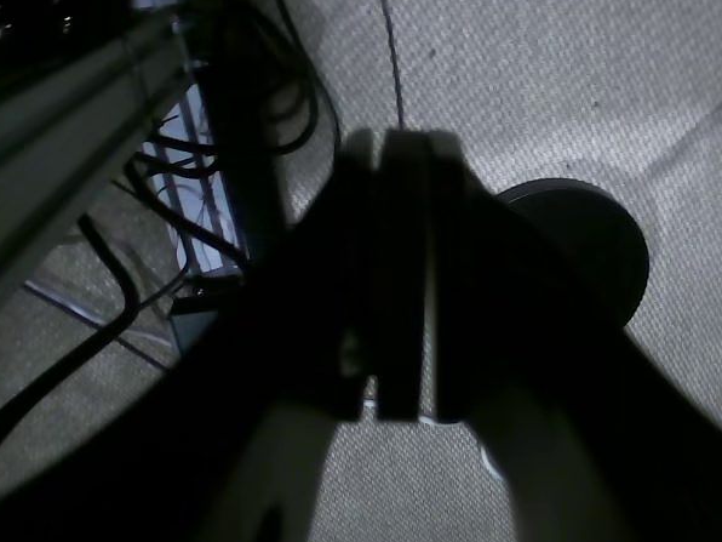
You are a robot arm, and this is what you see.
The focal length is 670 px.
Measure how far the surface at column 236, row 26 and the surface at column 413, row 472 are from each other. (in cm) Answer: 57.6 cm
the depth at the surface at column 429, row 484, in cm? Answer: 87.5 cm
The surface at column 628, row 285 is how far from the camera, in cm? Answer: 71.8 cm
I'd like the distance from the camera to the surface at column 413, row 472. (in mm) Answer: 863 mm
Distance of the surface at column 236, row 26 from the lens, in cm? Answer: 59.1 cm
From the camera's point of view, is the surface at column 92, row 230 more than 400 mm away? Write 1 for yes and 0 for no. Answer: 1
